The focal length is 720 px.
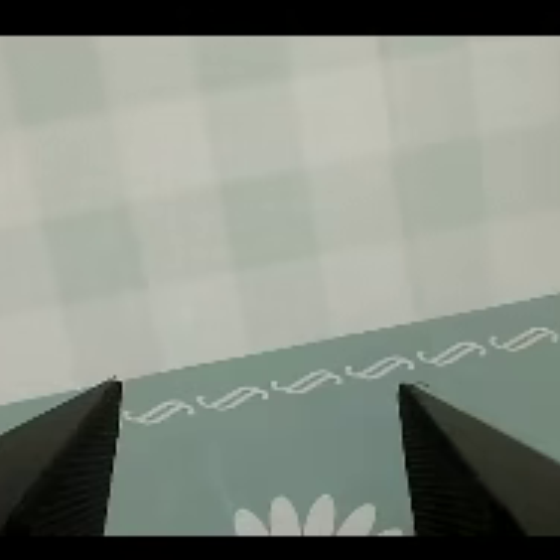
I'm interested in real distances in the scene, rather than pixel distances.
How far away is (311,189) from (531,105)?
10.5 cm

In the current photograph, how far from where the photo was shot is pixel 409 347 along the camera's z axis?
334 millimetres

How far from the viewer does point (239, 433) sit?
0.331 m

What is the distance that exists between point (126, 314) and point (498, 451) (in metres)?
0.245

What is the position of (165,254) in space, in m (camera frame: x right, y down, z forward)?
(-0.051, -0.011, 0.316)

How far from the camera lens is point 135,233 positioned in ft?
1.027

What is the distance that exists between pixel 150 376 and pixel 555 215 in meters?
0.200

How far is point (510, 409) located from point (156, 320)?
0.174m

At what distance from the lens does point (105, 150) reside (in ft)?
1.005

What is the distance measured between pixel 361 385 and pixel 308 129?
0.120 metres

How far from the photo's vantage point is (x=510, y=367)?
341mm

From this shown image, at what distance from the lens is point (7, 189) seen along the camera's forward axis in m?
0.305

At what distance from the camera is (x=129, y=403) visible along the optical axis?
0.324 metres

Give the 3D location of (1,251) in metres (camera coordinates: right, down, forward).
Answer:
(-0.121, -0.012, 0.308)

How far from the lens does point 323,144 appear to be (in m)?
0.316

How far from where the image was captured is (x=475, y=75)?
318 mm

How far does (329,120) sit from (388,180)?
3.7 cm

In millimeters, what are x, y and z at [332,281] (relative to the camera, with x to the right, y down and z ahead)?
(24, 1, 326)
